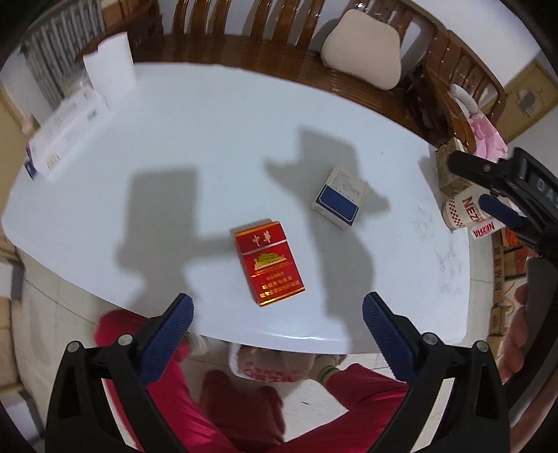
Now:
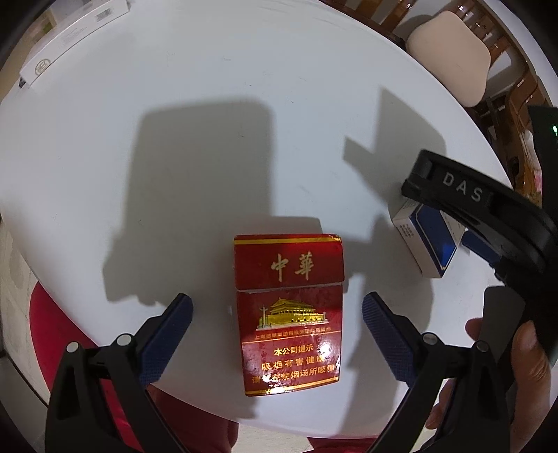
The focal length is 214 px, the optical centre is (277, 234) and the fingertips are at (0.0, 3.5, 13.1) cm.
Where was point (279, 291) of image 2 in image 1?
[259, 250]
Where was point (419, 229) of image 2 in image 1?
[324, 206]
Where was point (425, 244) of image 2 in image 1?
[332, 212]
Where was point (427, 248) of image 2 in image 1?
[334, 214]
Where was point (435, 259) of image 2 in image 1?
[342, 218]
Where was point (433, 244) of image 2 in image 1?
[338, 210]
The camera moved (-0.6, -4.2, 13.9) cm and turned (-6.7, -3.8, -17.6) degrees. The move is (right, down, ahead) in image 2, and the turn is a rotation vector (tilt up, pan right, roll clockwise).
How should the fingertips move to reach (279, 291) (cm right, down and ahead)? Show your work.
Same point in image 1: (259, 250)
Lens distortion: small
Corrected for the turn = (259, 250) rotated by (6.7, 3.8, 17.6) degrees = (273, 221)
Parallax in y = 221 - 291 = -70 px
Pixels from centre = 221 - 234 = -13 px
Depth = (focal length * move down - pixels from centre * move ahead) / parallax = (214 * (-4.2) - (-13) * 13.9) / (-70) = (-898.8 - (-180.7)) / (-70) = -718.1 / (-70) = 10.3 cm
Right of the camera = (x - centre x) * depth / focal length = (279 - 277) * 10.3 / 214 = 0.1 cm
Down from the camera = (y - centre y) * depth / focal length = (291 - 234) * 10.3 / 214 = 2.7 cm
From the fingertips = (right, down, depth) - fingertips = (0.1, 2.7, 10.3) - (0.0, 3.5, 13.1) = (0.1, -0.8, -2.8) cm
Would the fingertips close on that exact spot? maybe
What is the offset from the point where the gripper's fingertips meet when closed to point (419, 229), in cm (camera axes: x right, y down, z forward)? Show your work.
Same point in image 1: (324, 206)
Lens distortion: too large to triangulate
Depth by eye ~ 12.4 cm
Right of the camera ~ 9.8 cm
Down from the camera ~ -0.3 cm
From the fingertips = (right, down, depth) - fingertips = (9.8, -0.3, 12.4) - (0.0, 3.5, 13.1) = (9.8, -3.8, -0.7) cm
Would the fingertips close on that exact spot? no
